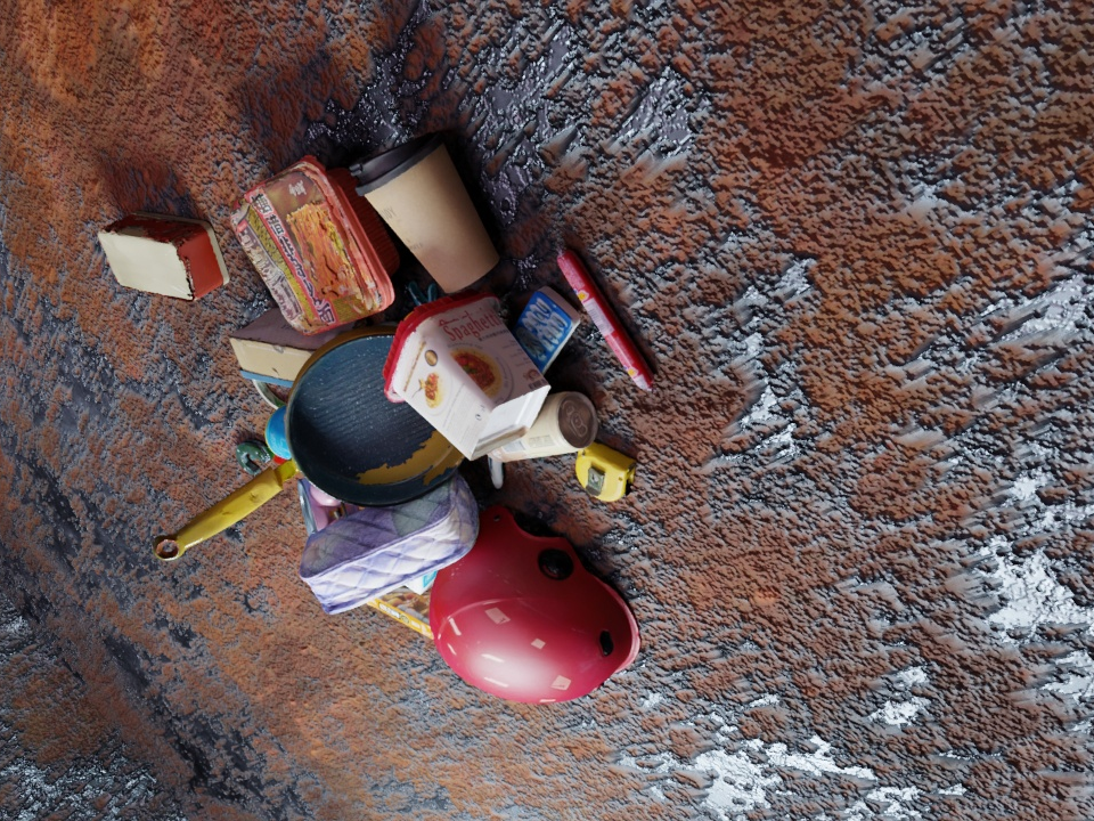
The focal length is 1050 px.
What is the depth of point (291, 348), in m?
1.16
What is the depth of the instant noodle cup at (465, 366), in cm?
96.8
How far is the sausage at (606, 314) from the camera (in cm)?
92.2
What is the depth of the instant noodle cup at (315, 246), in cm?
106.7
